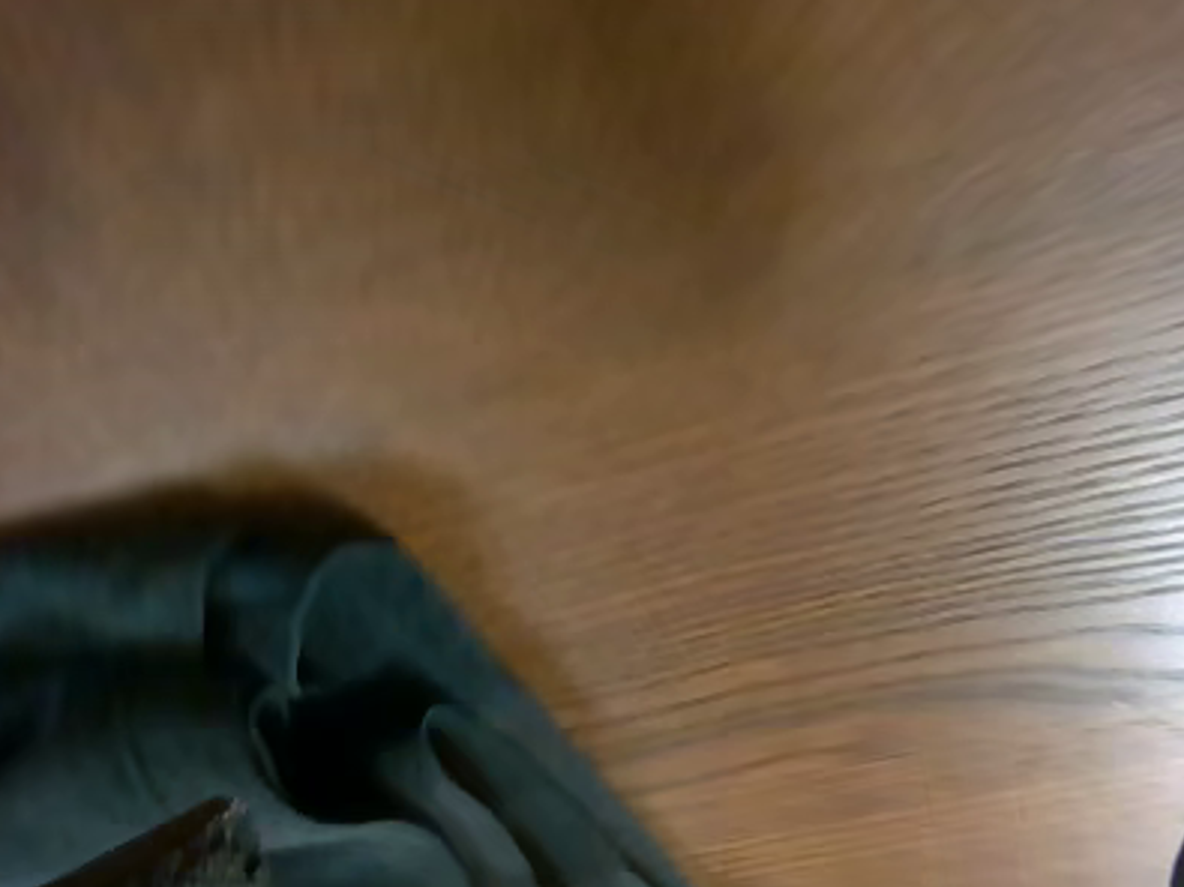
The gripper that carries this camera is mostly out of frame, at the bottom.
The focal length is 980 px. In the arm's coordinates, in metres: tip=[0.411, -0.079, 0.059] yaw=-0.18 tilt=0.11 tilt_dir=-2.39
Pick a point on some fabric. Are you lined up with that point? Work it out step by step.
Fabric: at (58, 681)
Spot straight below the gripper: (751, 500)
Gap right in the image ≈ -0.119 m
Gap up in the image ≈ -0.034 m
Image right, in the arm's axes = (cos(yaw), sin(yaw)) = (cos(-0.18), sin(-0.18)) = (0.984, -0.179)
Image up, in the arm's axes = (-sin(yaw), cos(yaw)) = (0.179, 0.984)
Move = gap right * image right + gap up * image up = -0.119 * (0.984, -0.179) + (-0.034) * (0.179, 0.984) = (-0.123, -0.012) m
Goal = tip + move = (0.411, -0.079) + (-0.123, -0.012) = (0.288, -0.091) m
Distance to move = sqrt((-0.123)^2 + (-0.012)^2) = 0.124 m
Lined up (within 0.02 m)? 0.124 >= 0.02, so no
